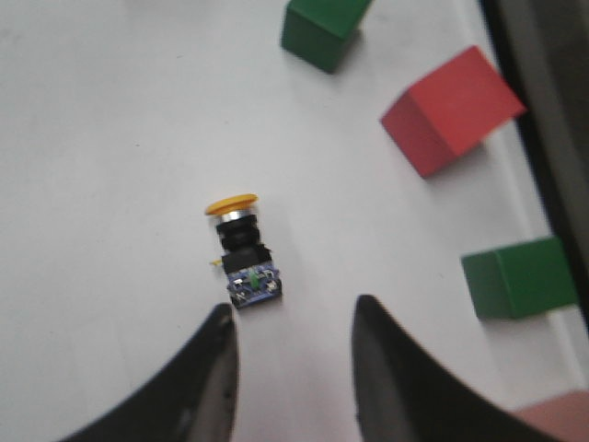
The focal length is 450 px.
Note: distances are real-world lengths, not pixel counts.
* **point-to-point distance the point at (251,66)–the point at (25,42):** 16.6 cm.
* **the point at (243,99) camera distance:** 35.0 cm.
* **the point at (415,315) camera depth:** 33.8 cm.
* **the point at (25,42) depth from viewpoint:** 33.6 cm.
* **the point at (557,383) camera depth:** 34.2 cm.
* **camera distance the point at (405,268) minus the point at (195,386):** 26.7 cm.
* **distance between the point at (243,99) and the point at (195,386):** 29.8 cm.
